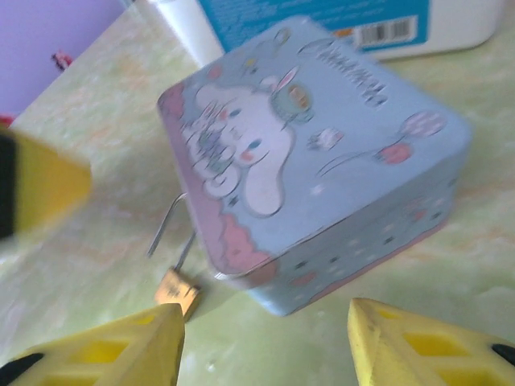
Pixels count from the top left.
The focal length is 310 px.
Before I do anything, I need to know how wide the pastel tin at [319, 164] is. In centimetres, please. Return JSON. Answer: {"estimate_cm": 12.9}
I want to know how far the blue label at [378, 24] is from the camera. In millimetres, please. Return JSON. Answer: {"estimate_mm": 249}
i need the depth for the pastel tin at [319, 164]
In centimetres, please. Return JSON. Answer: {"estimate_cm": 15.0}
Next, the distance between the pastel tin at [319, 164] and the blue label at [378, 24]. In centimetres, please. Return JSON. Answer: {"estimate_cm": 17.1}
